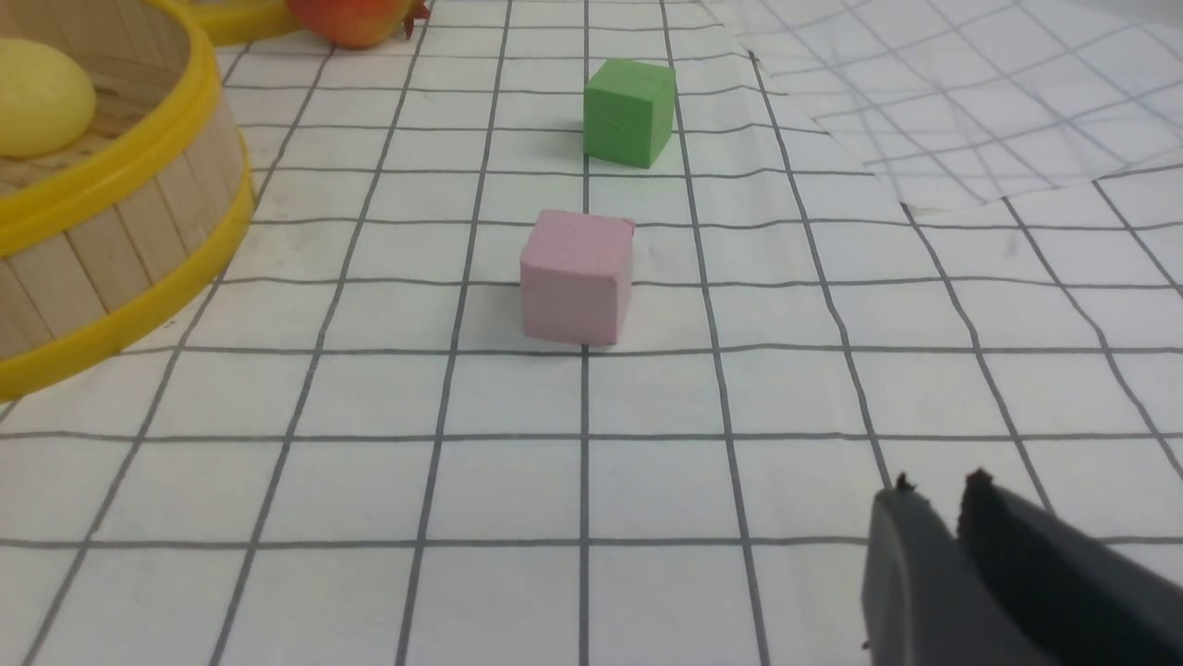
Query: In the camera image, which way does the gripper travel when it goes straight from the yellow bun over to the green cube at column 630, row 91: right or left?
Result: Right
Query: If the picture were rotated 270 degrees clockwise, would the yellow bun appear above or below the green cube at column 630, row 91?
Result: Below
